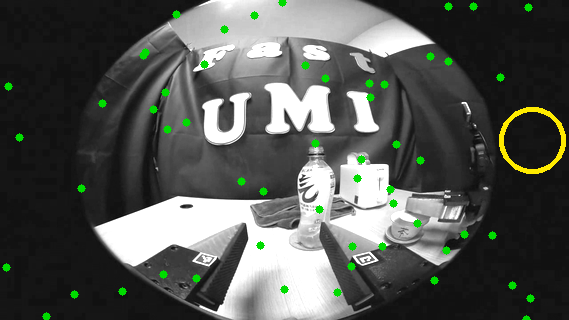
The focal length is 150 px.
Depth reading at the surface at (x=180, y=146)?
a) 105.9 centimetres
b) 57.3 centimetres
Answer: b
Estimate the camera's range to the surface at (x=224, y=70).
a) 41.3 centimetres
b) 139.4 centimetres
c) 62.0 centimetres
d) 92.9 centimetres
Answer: c
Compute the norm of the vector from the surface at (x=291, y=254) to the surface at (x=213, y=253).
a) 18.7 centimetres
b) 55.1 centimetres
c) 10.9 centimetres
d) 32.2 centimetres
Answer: a
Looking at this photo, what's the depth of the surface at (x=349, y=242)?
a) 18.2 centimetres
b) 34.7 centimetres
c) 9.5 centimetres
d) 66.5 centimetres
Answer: c
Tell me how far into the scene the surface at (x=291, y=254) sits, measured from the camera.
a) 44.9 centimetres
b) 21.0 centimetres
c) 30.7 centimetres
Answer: b
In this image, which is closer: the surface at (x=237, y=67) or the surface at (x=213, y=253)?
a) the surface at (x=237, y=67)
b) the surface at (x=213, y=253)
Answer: b
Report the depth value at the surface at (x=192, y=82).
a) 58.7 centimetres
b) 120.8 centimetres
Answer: a
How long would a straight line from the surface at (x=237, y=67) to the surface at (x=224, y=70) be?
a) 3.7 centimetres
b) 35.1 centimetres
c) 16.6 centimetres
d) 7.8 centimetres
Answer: d
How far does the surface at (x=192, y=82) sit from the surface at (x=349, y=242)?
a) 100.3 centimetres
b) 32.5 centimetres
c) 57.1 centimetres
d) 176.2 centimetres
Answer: a
